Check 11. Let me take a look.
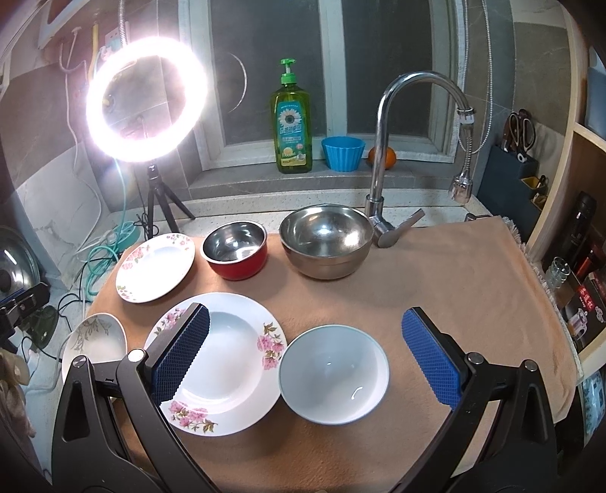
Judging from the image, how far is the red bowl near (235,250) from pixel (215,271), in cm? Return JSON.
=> {"estimate_cm": 6.2}
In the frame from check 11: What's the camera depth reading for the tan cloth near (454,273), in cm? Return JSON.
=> {"estimate_cm": 34.2}
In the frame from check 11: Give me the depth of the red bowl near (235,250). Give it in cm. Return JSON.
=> {"estimate_cm": 39.4}
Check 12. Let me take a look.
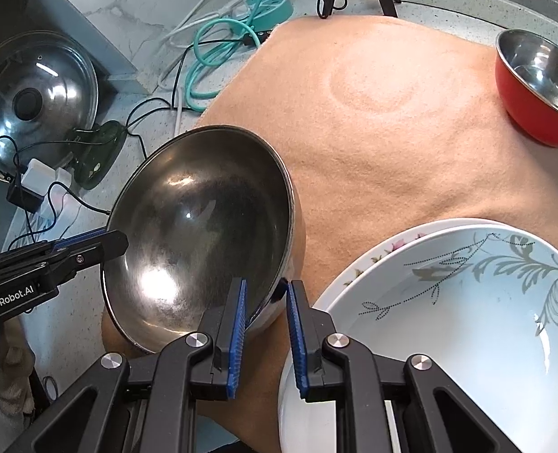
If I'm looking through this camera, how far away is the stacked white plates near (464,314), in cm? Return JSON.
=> {"estimate_cm": 12.3}
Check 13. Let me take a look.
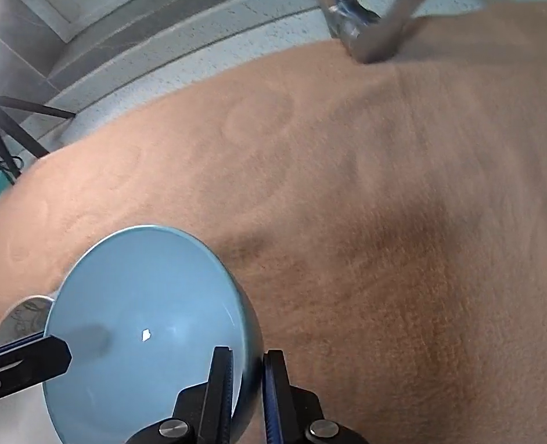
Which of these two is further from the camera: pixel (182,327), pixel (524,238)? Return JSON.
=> {"estimate": "pixel (524,238)"}
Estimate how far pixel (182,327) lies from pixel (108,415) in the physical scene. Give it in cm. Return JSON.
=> {"estimate_cm": 5.7}
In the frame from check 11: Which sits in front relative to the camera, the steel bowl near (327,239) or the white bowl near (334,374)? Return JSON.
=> {"estimate": "white bowl"}
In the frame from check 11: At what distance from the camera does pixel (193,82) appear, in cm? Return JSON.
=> {"estimate_cm": 33.7}
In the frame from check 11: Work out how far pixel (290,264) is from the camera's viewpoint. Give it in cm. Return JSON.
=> {"estimate_cm": 38.9}
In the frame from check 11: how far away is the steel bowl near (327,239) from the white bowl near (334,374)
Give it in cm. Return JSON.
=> {"estimate_cm": 21.9}
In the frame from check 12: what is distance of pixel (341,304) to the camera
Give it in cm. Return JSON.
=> {"estimate_cm": 12.3}
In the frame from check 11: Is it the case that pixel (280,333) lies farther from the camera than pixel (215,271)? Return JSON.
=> {"estimate": false}
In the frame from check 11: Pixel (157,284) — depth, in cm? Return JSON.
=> {"estimate_cm": 35.8}
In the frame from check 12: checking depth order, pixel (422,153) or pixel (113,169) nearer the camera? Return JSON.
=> {"estimate": "pixel (422,153)"}
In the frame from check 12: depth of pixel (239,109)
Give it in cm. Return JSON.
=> {"estimate_cm": 25.9}
